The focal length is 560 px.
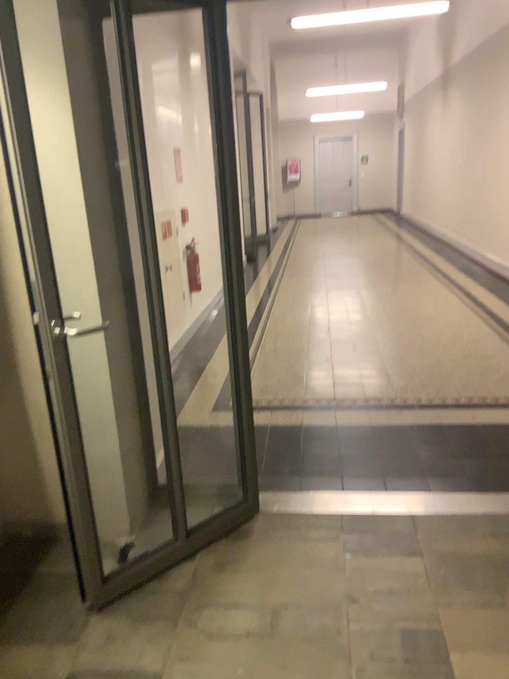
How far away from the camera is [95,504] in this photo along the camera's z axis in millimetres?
2350

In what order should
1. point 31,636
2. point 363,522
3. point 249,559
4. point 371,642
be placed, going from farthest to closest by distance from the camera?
point 363,522 → point 249,559 → point 31,636 → point 371,642

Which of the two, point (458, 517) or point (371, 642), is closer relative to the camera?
point (371, 642)

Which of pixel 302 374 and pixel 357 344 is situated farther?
pixel 357 344

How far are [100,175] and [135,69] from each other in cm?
51

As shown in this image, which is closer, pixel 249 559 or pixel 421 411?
pixel 249 559

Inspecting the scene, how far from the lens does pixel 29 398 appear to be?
228cm

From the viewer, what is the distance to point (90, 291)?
219 centimetres

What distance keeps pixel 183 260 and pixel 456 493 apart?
5.34 ft

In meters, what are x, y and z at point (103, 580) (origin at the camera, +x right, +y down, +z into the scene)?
(-0.54, 0.90, 2.02)

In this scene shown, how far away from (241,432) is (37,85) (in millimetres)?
1534

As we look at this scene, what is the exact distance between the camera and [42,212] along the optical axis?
1.73 m

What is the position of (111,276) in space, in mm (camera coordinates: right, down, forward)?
(-557, -220, 2205)

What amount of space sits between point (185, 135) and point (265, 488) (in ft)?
5.18

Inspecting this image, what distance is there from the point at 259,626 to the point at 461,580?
79cm

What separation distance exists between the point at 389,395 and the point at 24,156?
9.28ft

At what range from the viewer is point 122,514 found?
239cm

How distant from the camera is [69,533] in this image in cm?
203

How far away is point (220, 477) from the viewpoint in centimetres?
261

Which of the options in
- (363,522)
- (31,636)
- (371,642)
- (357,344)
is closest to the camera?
(371,642)

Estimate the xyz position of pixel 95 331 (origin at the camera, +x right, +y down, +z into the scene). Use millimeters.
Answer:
(-619, -2, 2203)

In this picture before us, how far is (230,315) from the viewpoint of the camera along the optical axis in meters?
2.34

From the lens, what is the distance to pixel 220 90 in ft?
6.66
